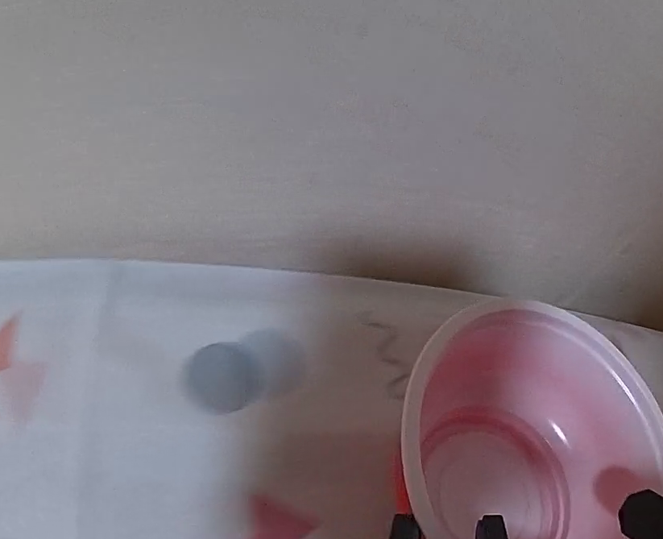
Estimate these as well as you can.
**Of the point at (234, 442) and the point at (427, 263), which has the smaller depth? Reply in plain English.**
The point at (234, 442) is closer.

**What's the range from the camera to the point at (332, 538) (cm)? Roughly is fine. Reply in plain English.**
16 centimeters, roughly.

**How far into the scene is the point at (602, 196), counting from the camera (cm)? Roughly is fine. Reply in plain English.**
It's 23 centimeters away.

**The point at (192, 391): more than 8.1 centimeters from the lens or not? (Y/N)**
Y

